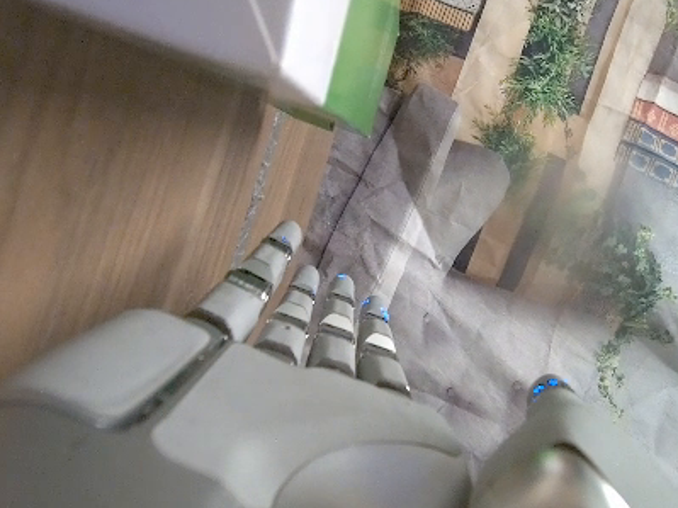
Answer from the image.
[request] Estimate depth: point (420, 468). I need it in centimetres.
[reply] 6.6 cm
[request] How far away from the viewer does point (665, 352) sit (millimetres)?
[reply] 516 mm
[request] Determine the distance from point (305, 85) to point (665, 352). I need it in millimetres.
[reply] 679 mm
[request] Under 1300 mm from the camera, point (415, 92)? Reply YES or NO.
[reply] YES
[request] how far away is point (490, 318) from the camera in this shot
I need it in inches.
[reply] 21.1 in
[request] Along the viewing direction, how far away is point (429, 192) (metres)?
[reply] 0.560 m
